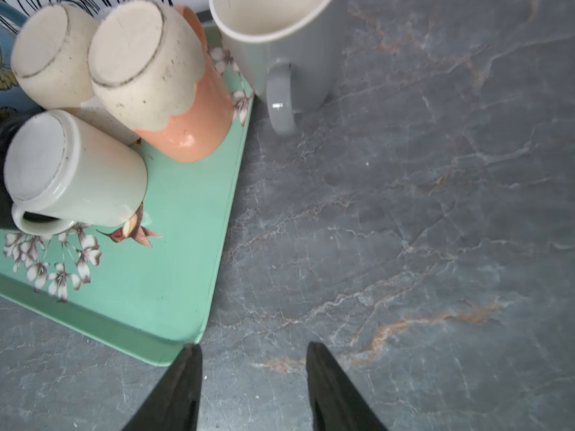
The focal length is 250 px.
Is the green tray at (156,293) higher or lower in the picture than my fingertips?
Higher
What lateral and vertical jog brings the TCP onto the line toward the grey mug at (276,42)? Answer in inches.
right 0.4, up 4.1
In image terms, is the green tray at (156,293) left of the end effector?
Yes
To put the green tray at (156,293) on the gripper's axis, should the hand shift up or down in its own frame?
down
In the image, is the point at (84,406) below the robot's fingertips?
Yes
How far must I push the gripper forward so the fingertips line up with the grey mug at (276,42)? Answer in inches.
3.8
